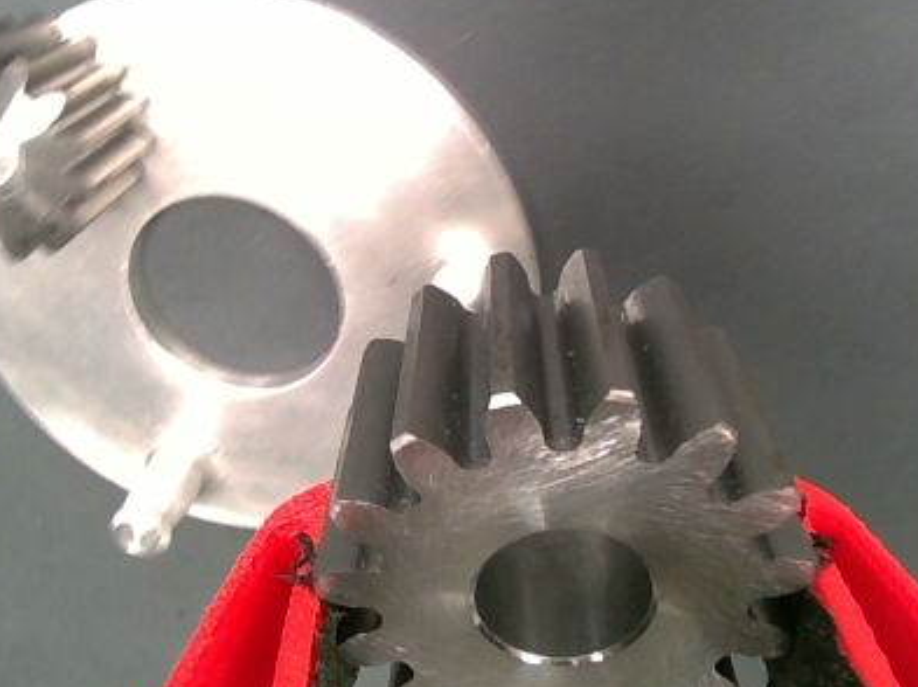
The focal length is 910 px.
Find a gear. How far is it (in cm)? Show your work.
Position in the image: (566, 526)
Edge pixels: (340, 605), (757, 415)
Apparent span = √((757 − 340)² + (605 − 415)²) = 458 px
True span ≈ 3.8 cm
Distance = focal length × true span ÷ apparent span = 910 × 3.8 ÷ 458 = 7.6 cm
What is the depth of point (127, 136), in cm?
17.7
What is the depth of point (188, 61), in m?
0.17
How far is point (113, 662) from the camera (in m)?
0.27
